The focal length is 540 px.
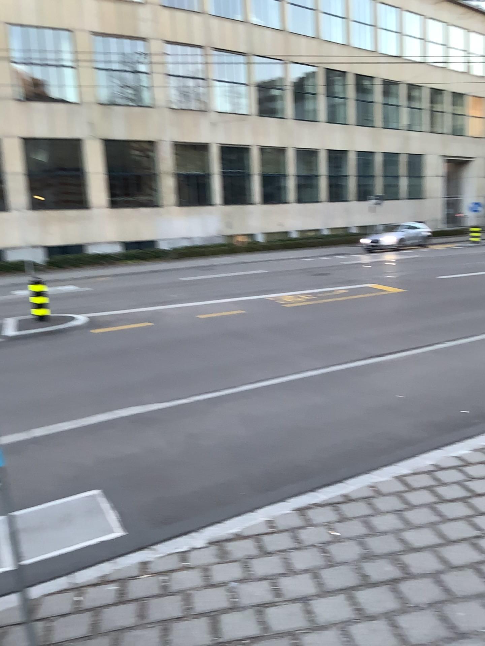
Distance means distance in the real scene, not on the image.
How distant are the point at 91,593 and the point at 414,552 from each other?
1536 mm

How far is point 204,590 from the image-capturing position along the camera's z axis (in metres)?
2.43

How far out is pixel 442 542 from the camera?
8.59 feet

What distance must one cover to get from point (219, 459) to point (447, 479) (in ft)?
5.07

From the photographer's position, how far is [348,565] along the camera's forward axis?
2.53m

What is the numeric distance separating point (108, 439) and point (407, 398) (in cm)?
264

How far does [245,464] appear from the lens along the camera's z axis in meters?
3.77

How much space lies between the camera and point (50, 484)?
3680 millimetres

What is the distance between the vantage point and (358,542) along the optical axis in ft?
8.87

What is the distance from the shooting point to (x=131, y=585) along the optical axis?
2521 millimetres

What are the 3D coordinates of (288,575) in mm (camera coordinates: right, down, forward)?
(216, 1206, 2490)

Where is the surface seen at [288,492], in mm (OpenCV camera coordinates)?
(287, 1086, 3301)

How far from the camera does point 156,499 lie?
3.35m

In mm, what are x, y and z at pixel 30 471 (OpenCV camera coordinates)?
(-1536, 1136, 3902)

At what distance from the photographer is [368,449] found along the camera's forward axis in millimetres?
3846
